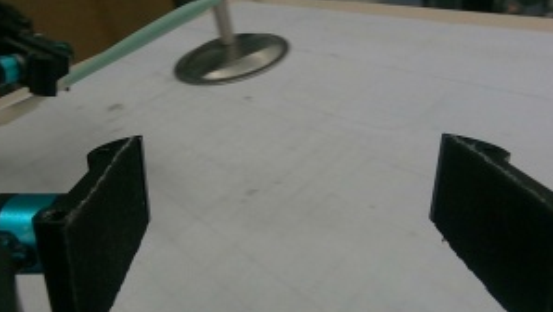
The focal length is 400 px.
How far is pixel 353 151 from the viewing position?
309 millimetres

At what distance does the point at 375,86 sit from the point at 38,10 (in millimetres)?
1607

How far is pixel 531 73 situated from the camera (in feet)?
1.177

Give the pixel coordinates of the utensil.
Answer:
(143,38)

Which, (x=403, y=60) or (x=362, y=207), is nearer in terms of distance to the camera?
(x=362, y=207)

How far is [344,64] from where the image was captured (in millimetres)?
434

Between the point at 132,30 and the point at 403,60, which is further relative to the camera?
the point at 132,30

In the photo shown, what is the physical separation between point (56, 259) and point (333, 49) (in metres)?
0.446

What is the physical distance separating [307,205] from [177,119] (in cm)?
18.6

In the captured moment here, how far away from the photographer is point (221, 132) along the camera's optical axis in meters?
0.360

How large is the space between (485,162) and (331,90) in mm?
313

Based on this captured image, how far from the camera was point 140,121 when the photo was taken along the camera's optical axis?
40.2cm

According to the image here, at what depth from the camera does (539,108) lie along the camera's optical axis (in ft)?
1.039

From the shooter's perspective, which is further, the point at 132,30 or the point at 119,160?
the point at 132,30

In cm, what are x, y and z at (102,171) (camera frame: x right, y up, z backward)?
(-3.5, -0.3, -7.8)

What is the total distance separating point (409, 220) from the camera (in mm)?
248

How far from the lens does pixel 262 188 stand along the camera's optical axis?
0.953ft

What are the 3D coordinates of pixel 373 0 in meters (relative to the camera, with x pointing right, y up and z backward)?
(0.622, 0.996, -2.604)
